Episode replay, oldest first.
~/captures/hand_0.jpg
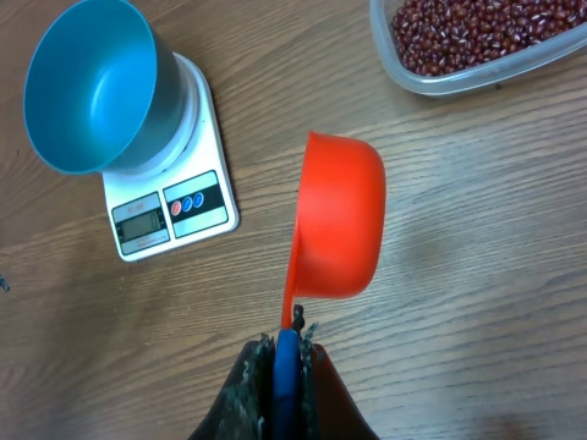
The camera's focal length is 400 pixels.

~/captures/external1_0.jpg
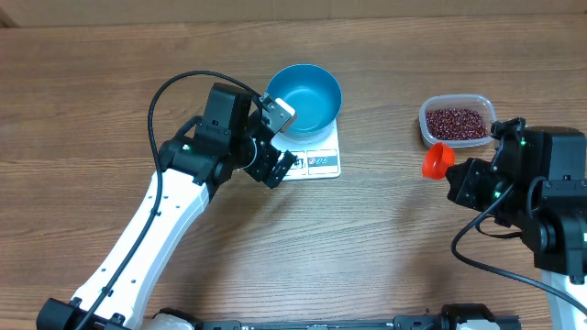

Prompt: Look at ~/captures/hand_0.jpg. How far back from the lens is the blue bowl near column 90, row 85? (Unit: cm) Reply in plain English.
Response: The estimated depth of the blue bowl near column 90, row 85 from the camera is 43.2 cm.

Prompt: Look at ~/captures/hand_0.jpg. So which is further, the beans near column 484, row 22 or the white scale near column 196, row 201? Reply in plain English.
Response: Checking the beans near column 484, row 22 against the white scale near column 196, row 201, the farther from the camera turns out to be the white scale.

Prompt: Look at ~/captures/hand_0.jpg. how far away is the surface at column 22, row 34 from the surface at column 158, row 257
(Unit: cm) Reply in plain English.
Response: The real-world distance between the surface at column 158, row 257 and the surface at column 22, row 34 is approximately 40.8 cm.

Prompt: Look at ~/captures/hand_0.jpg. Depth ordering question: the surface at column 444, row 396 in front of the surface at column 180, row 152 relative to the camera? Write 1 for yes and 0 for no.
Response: 1

